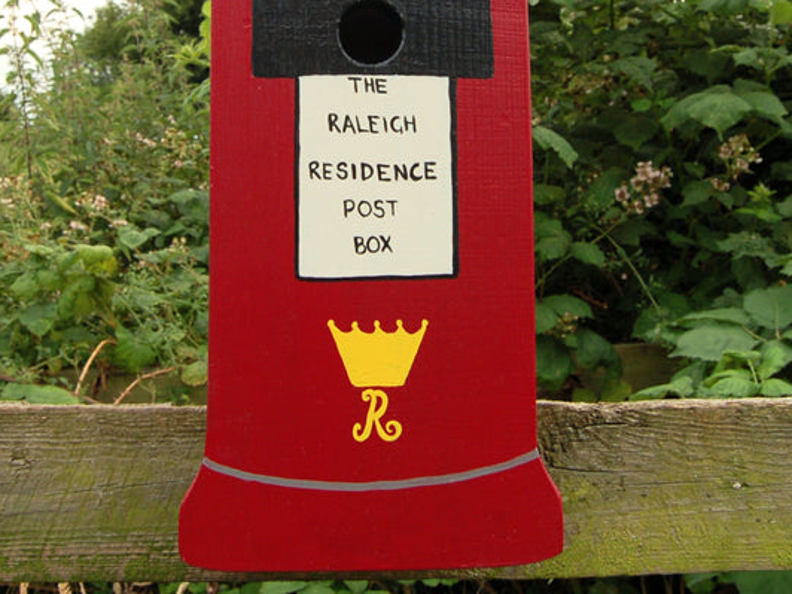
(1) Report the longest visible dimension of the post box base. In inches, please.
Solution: 7.2
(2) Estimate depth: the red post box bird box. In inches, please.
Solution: 26.6
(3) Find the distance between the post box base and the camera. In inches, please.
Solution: 26.6
